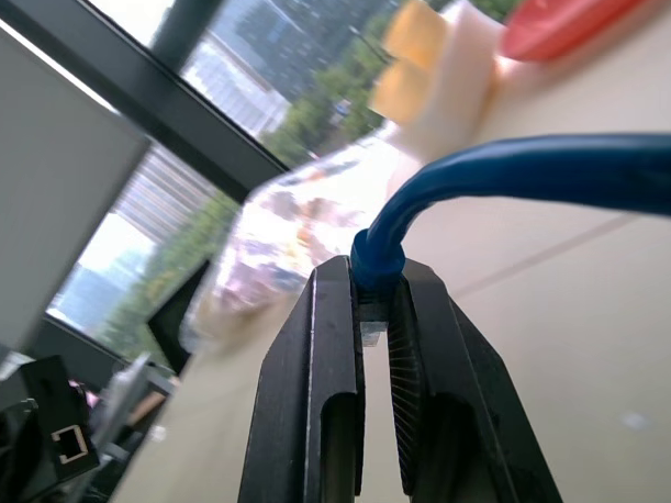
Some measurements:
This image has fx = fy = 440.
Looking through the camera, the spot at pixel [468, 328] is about 72 mm away.
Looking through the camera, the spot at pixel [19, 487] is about 184 mm away.
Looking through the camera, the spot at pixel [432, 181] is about 61 mm away.
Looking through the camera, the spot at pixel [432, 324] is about 71 mm away.
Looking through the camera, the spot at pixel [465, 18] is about 439 mm away.
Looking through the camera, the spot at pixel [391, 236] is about 69 mm away.
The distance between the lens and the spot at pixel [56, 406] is 182 mm.
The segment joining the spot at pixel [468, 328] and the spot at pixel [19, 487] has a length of 214 mm.
